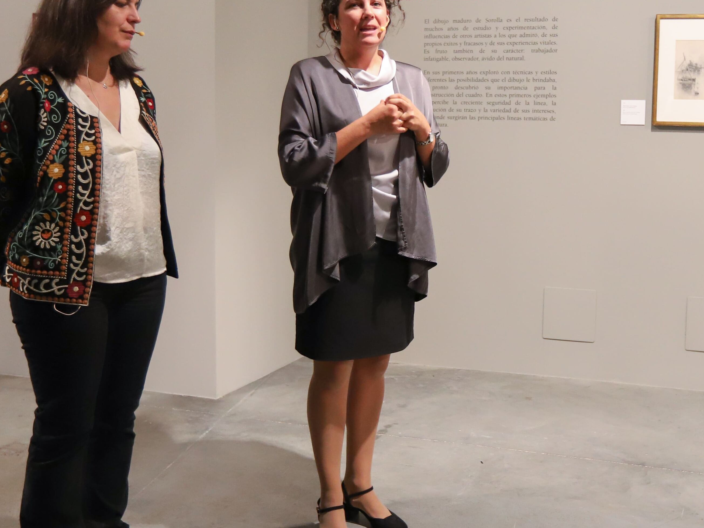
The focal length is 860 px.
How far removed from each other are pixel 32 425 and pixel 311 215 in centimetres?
183

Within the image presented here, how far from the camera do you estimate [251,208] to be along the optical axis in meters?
4.54

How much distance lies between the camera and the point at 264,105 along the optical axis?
4.59 meters

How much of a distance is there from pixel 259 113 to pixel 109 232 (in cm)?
233

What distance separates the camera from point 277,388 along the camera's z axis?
14.8 feet

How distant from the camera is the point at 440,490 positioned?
10.4ft

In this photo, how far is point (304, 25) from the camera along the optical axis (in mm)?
4916

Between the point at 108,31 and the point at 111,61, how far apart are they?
0.45 feet

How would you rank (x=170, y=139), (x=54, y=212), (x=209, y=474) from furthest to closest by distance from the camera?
(x=170, y=139) → (x=209, y=474) → (x=54, y=212)

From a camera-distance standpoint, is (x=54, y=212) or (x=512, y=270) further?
(x=512, y=270)

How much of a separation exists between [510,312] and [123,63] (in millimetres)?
2771

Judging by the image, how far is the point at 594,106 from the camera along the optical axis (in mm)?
4318

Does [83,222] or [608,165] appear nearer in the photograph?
[83,222]

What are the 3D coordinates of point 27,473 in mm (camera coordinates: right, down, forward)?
(-814, 530, 2367)

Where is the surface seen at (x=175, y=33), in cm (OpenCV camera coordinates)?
(-83, -110, 420)

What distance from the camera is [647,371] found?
4377 mm

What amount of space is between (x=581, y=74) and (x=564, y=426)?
5.97 feet

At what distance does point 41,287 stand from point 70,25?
0.66 meters

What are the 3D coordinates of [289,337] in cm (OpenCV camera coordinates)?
(-34, 41, 500)

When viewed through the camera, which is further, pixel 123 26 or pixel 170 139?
pixel 170 139

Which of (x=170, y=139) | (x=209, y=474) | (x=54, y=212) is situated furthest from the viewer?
(x=170, y=139)

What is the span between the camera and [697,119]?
13.5ft

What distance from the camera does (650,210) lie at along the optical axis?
168 inches
